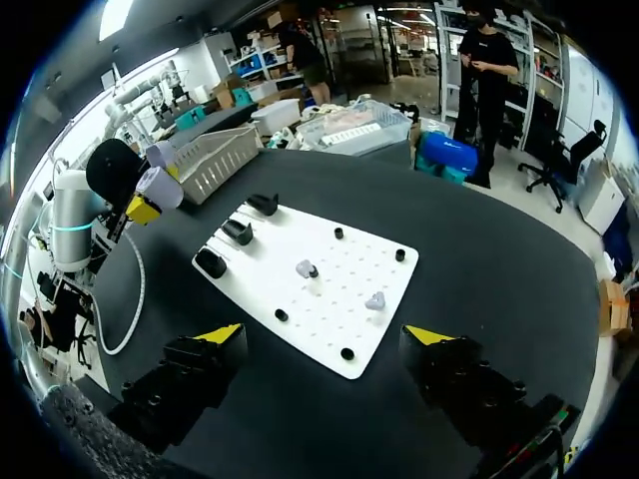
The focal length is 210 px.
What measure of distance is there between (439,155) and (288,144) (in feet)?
2.744

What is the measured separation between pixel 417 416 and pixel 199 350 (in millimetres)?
190

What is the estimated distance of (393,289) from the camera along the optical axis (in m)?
0.209

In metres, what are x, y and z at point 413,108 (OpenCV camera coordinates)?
(0.541, -0.858, 0.971)

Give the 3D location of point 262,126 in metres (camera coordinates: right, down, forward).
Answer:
(-0.514, -1.037, 1.481)

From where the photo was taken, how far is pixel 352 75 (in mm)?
3694

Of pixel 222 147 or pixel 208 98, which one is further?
pixel 208 98

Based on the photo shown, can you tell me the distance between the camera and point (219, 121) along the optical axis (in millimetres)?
1085

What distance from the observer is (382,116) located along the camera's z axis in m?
0.685

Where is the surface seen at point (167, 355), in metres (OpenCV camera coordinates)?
(-0.058, 0.039, 0.055)

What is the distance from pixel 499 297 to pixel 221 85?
394.7 centimetres

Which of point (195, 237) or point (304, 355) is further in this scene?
point (195, 237)

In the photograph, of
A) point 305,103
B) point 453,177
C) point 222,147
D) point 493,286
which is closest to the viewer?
point 493,286

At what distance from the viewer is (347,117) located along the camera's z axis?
33.12 inches

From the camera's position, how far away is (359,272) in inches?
9.01

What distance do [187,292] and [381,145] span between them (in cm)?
68.3

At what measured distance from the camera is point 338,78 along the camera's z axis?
2851 millimetres

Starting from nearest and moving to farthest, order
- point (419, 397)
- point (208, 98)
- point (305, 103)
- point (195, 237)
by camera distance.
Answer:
point (419, 397)
point (195, 237)
point (305, 103)
point (208, 98)

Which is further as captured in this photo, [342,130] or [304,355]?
[342,130]

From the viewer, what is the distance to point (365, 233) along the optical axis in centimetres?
26.0

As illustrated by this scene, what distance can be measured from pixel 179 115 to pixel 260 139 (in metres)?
1.039

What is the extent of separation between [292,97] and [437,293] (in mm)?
3129

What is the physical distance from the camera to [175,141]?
1.249 metres
